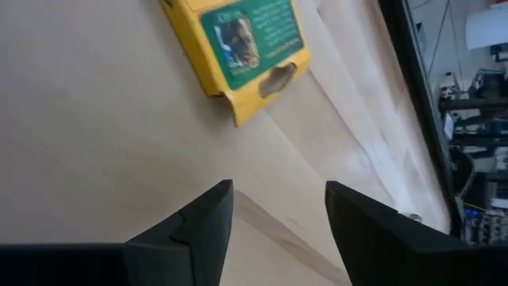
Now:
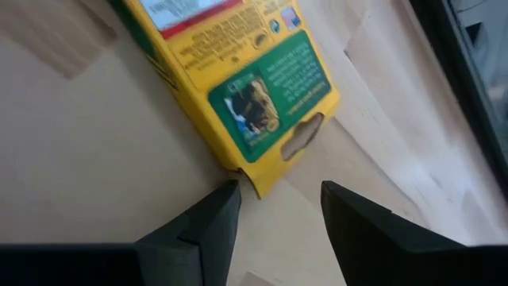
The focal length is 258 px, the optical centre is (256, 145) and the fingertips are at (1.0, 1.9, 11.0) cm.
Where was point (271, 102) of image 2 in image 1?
[254, 41]
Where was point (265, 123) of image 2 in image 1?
[247, 59]
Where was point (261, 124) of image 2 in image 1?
[244, 58]
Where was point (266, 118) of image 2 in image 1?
[248, 55]
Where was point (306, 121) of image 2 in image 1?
[282, 67]
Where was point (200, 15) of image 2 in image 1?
out of view
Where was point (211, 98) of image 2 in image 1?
[203, 22]
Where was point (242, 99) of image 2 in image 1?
[229, 31]
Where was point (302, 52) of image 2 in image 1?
[282, 5]
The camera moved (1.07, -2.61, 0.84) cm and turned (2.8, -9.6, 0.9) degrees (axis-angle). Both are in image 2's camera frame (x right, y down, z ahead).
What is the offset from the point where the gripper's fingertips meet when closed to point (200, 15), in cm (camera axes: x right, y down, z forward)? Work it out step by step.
Match in image 1: out of view, so can't triangulate
Estimated depth ≈ 9.0 cm
Right of the camera = (x - centre x) · depth / focal length = (200 - 256) · 9.0 / 258 = -2.0 cm
Down from the camera = (y - centre y) · depth / focal length = (15 - 145) · 9.0 / 258 = -4.5 cm
Offset = (right, down, depth) - fingertips = (-2.0, -4.5, 9.0) - (1.0, 1.9, 11.0) = (-3.0, -6.4, -2.0) cm
Between the fingers? no
